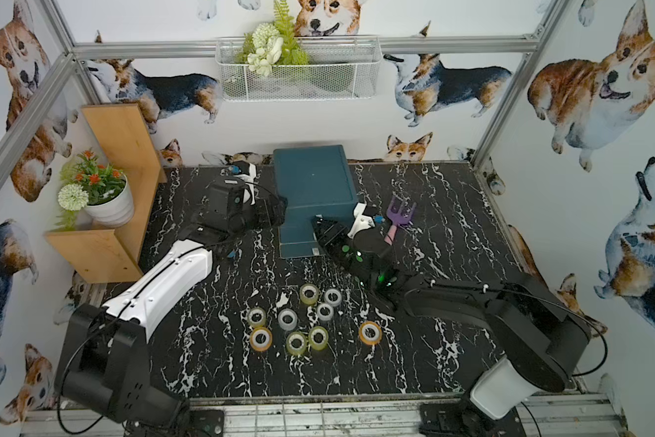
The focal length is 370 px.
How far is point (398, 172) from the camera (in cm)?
122.5
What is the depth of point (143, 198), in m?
1.063
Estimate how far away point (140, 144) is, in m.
1.073
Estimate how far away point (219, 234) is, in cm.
64.0
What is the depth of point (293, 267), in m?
0.999
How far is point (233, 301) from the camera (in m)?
0.940
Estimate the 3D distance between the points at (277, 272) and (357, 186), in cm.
39.8
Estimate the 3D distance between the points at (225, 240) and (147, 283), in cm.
16.5
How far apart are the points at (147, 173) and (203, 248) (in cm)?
63.1
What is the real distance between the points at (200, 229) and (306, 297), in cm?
40.4
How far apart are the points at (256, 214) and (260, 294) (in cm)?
28.3
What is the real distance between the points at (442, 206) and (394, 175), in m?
0.180
